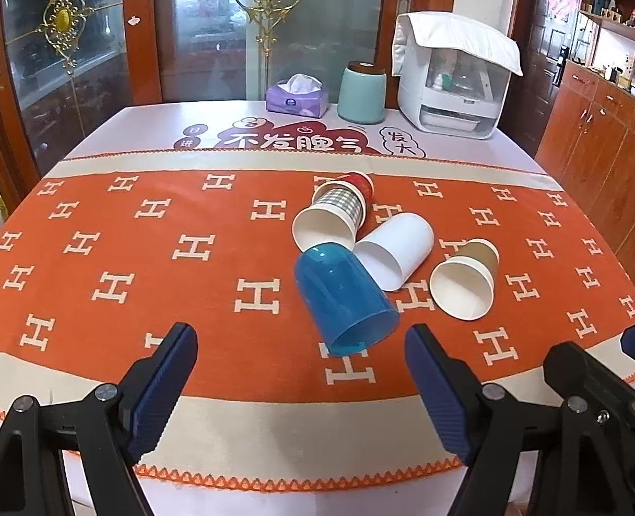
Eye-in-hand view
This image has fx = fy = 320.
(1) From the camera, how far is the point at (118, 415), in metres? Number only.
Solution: 0.067
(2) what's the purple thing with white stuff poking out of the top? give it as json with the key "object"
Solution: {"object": "tissue box"}
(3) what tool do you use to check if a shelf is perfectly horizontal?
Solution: a spirit level
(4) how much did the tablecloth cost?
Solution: can't tell from the photo
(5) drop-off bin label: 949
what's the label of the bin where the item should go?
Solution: 949
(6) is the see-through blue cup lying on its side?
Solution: yes, it's tipped over on the tablecloth.
